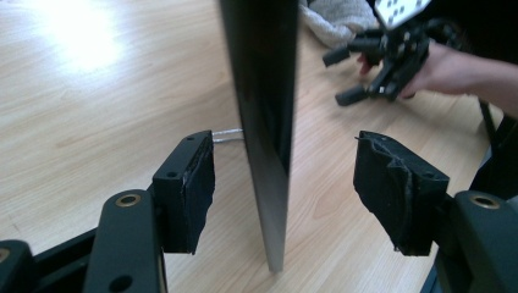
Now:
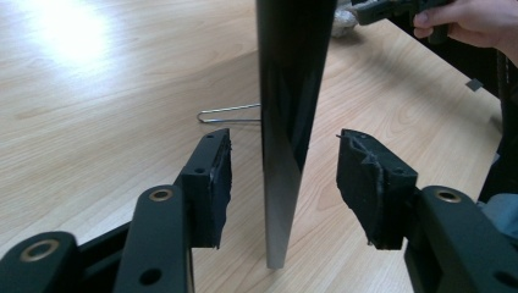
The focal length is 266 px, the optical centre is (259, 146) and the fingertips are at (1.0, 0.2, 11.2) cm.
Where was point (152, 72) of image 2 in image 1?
[166, 96]
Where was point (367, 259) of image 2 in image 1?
[356, 260]
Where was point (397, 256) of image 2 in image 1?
[385, 258]
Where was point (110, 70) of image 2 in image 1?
[130, 96]
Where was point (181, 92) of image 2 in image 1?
[192, 114]
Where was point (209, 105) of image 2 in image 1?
[217, 125]
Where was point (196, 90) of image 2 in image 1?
[205, 112]
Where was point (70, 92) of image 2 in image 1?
[97, 120]
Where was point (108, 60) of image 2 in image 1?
[127, 87]
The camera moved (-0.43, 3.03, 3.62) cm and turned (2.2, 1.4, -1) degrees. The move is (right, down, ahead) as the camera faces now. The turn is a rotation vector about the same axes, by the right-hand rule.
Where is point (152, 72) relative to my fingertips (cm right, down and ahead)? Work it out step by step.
Same point in image 1: (166, 96)
Lens distortion: small
Corrected for the turn = (166, 96) rotated by (-2.2, -1.4, 1) degrees = (160, 104)
Disparity in y = 104 - 72 = 32 px
Pixels from centre = 104 - 146 = -42 px
Depth = (focal length × move down - pixels from centre × move ahead) / disparity = (266 × 3.03 - (-42) × 3.62) / 32 = (805.98 - (-152.04)) / 32 = 958.02 / 32 = 29.9 cm
Right of the camera = (x - centre x) × depth / focal length = (152 - 259) × 29.9 / 266 = -12.0 cm
Down from the camera = (y - centre y) × depth / focal length = (72 - 146) × 29.9 / 266 = -8.3 cm
From the fingertips = (right, down, depth) - fingertips = (-12.0, -8.3, 29.9) - (1.0, 0.2, 11.2) = (-13.0, -8.5, 18.7) cm
Between the fingers? no
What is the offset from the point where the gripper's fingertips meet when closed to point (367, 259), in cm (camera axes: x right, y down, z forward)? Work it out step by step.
Same point in image 1: (356, 260)
Lens distortion: small
Corrected for the turn = (356, 260) rotated by (-2.2, -1.4, 1) degrees = (348, 273)
Disparity in x = 348 - 367 = -19 px
Pixels from centre = 348 - 259 = 89 px
Depth = (focal length × move right - pixels from centre × move ahead) / disparity = (266 × (-0.43) - 89 × 3.62) / (-19) = (-114.38 - 322.18) / (-19) = -436.56 / (-19) = 23.0 cm
Right of the camera = (x - centre x) × depth / focal length = (367 - 259) × 23.0 / 266 = 9.3 cm
Down from the camera = (y - centre y) × depth / focal length = (259 - 146) × 23.0 / 266 = 9.8 cm
From the fingertips = (right, down, depth) - fingertips = (9.3, 9.8, 23.0) - (1.0, 0.2, 11.2) = (8.3, 9.6, 11.8) cm
Between the fingers? no
